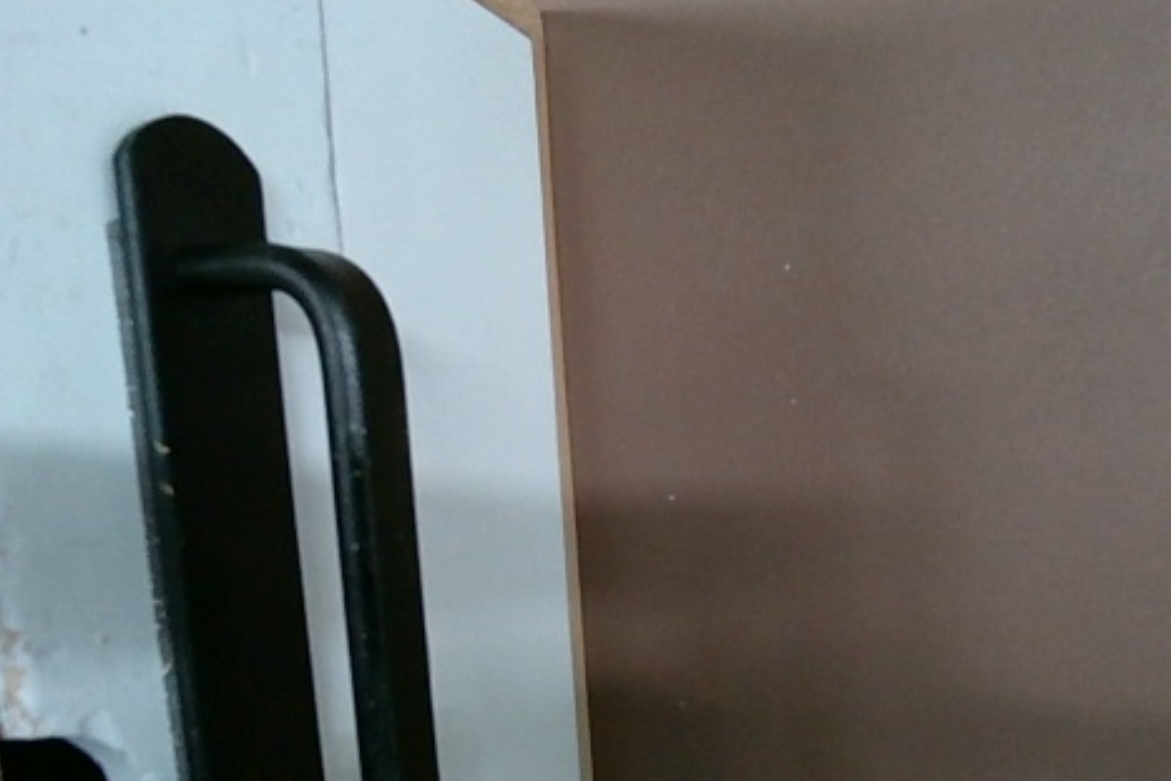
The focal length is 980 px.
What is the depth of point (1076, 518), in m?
0.26
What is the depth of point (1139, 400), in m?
0.25
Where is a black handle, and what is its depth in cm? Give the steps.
Pixel: (202, 267)
Edge pixels: (163, 614), (421, 589)
Apparent size = √((421 - 163)² + (614 - 589)²) = 259 px
Real size ≈ 4.0 cm
Depth = focal length × real size / apparent size = 980 × 4.0 / 259 = 15.1 cm
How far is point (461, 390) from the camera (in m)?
0.25
